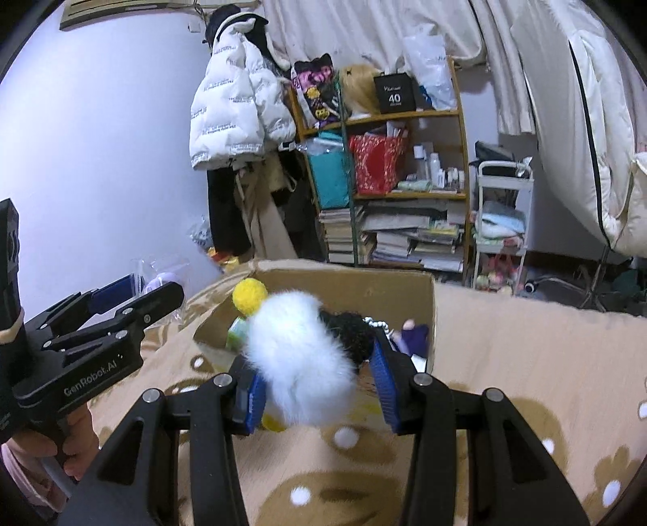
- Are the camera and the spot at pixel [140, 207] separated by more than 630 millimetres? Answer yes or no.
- yes
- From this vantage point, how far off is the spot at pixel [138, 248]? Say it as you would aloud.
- nine hundred eighty-four millimetres
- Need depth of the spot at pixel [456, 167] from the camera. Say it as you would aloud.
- nine hundred forty-seven millimetres
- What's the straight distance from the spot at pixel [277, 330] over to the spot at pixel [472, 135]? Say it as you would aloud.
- one thousand two hundred nineteen millimetres
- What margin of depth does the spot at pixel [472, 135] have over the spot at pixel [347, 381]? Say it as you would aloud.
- seven hundred eighty-two millimetres
